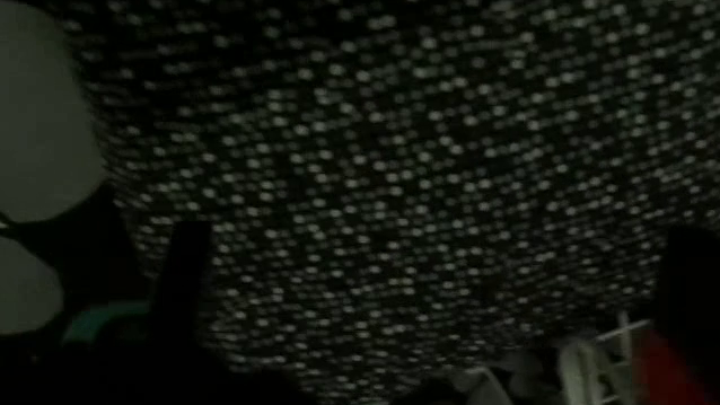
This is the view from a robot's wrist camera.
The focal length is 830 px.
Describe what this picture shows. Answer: A dark, blurry view shows a black surface covered in pale speckles, with dark gripper fingers at the sides, pale rounded shapes on the left, and a red object and white bars at the lower right.
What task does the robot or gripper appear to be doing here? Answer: The exact task is unclear, but the gripper seems to be moving over a surface in a dim, cluttered space.
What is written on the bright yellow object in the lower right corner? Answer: The object in the lower right corner is red rather than yellow, and no writing can be made out on it.
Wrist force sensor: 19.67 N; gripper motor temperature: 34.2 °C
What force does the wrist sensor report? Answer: 19.67 N
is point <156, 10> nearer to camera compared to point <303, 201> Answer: Yes.
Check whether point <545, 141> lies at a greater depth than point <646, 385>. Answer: No.
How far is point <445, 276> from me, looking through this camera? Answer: 15.1 inches.
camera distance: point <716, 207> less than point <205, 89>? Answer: No.
